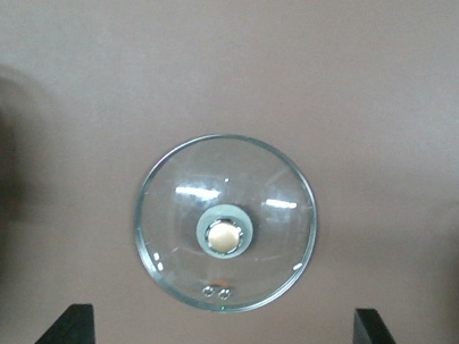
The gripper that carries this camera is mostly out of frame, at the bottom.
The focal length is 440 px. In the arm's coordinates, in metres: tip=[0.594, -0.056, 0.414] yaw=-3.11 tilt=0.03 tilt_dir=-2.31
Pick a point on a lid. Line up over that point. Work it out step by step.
Lid: at (227, 212)
Spot straight below the gripper: (237, 193)
Offset right in the picture ≈ -0.014 m
Offset up in the picture ≈ -0.025 m
Picture right, in the arm's axes = (cos(yaw), sin(yaw)) = (cos(-3.11), sin(-3.11)) = (-1.000, -0.032)
Picture up, in the arm's axes = (-sin(yaw), cos(yaw)) = (0.032, -1.000)
Move = offset right × picture right + offset up × picture up = -0.014 × (-1.000, -0.032) + (-0.025) × (0.032, -1.000) = (0.013, 0.025) m
Target = tip + move = (0.594, -0.056) + (0.013, 0.025) = (0.607, -0.031) m
Distance to move = √(0.013² + 0.025²) = 0.028 m
Lined up before the move (within 0.02 m)? 0.028 ≥ 0.02, so no
